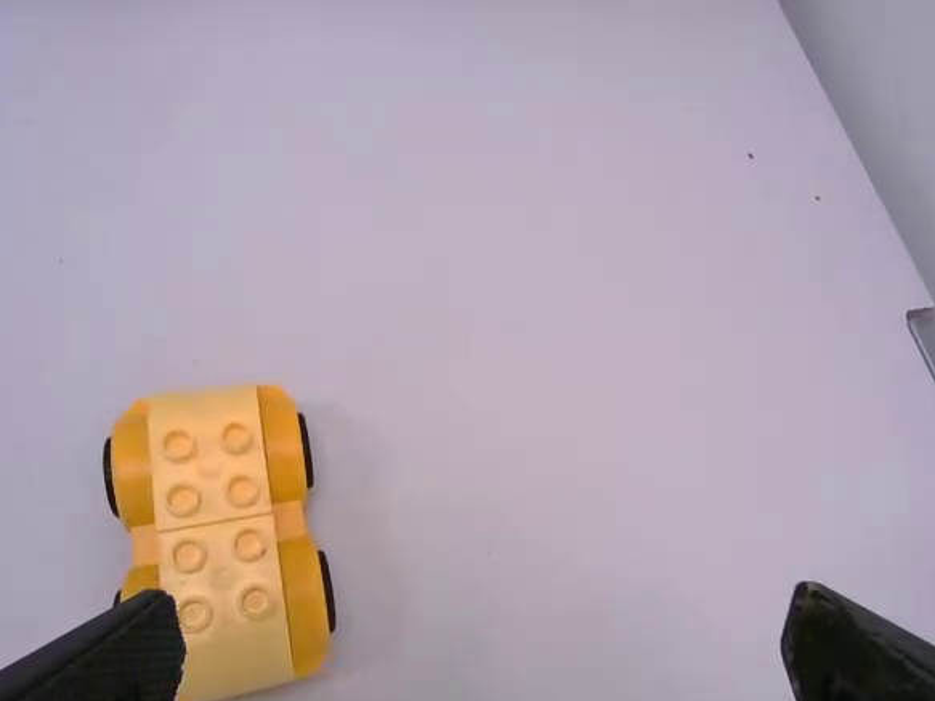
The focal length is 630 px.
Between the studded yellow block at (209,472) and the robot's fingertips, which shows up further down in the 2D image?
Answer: The robot's fingertips
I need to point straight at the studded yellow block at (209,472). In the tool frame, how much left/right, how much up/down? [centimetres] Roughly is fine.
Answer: Left 8 cm; down 3 cm
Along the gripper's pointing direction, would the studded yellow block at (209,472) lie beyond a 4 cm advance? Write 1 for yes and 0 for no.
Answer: 1
